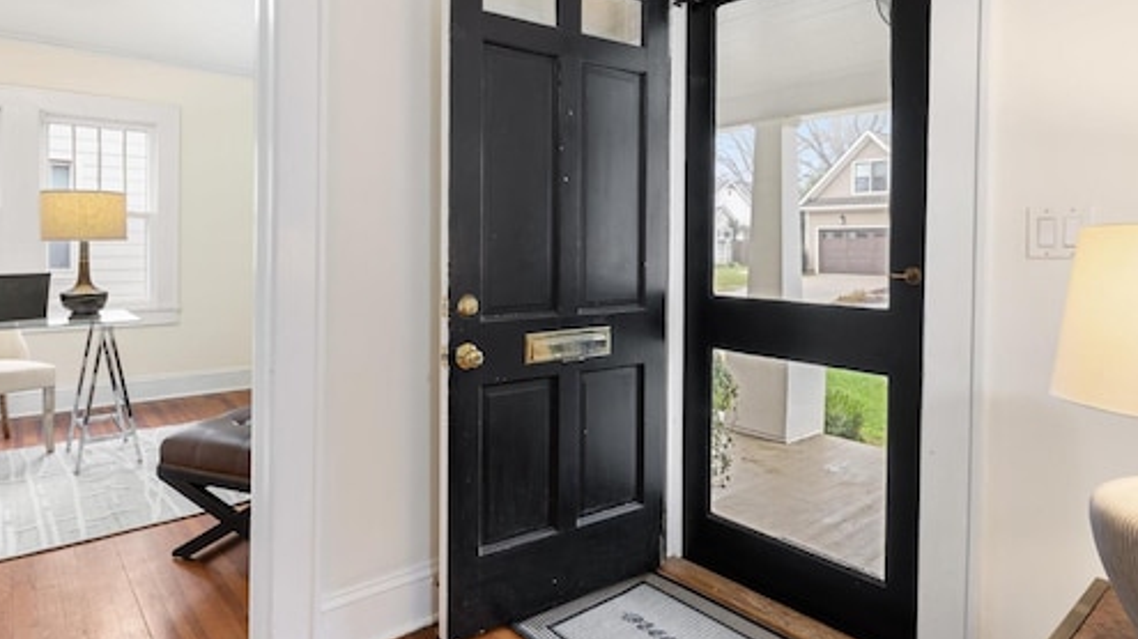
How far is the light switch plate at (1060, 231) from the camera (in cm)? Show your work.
Opposite edges: (1025, 224), (1087, 224)
Real size: about 14.3 cm
Size in pixels = 1087 - 1025 = 62 px
Focal length: about 670 px
Distance = focal length * real size / size in pixels = 670 * 14.3 / 62 = 154.5 cm
